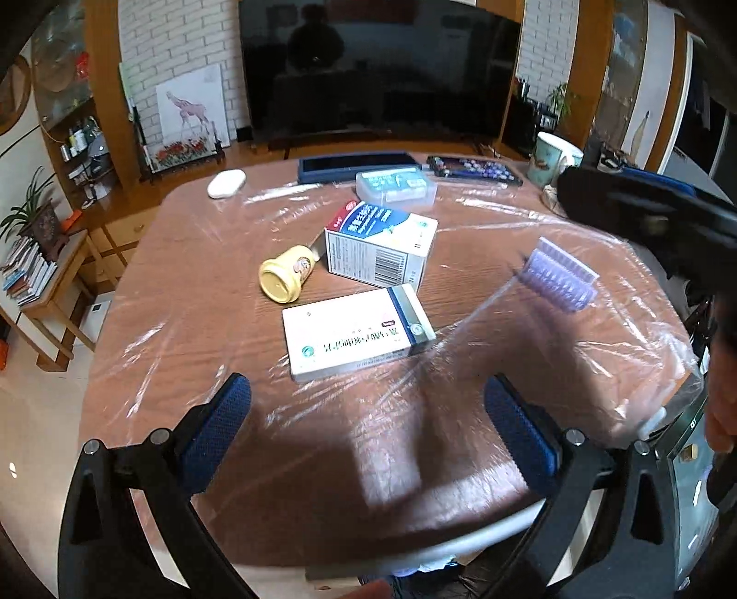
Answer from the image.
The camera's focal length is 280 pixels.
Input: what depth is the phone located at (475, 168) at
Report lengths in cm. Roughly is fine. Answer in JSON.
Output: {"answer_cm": 36}
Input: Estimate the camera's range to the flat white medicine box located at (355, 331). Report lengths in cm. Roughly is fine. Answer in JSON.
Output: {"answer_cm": 17}
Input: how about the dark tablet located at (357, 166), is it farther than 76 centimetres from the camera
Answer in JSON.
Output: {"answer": false}
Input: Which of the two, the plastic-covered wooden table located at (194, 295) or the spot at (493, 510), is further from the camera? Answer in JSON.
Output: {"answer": "plastic-covered wooden table located at (194, 295)"}
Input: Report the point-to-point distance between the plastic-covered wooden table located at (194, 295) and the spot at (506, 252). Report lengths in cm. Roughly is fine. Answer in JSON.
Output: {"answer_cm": 29}
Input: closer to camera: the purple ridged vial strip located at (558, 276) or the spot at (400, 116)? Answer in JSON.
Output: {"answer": "purple ridged vial strip located at (558, 276)"}
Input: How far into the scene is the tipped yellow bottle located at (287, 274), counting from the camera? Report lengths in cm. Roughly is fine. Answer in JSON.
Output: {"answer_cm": 19}
